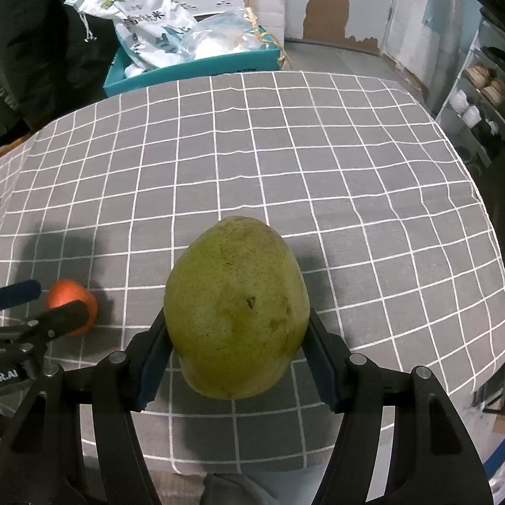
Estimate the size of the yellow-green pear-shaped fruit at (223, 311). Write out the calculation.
Physical size ≈ 5.7 cm
Edges: (168, 331), (304, 284)
Size in pixels = √((304 - 168)² + (331 - 284)²) = 144 px
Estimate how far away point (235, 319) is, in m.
0.075
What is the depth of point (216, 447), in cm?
10.9
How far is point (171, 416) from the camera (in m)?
0.124
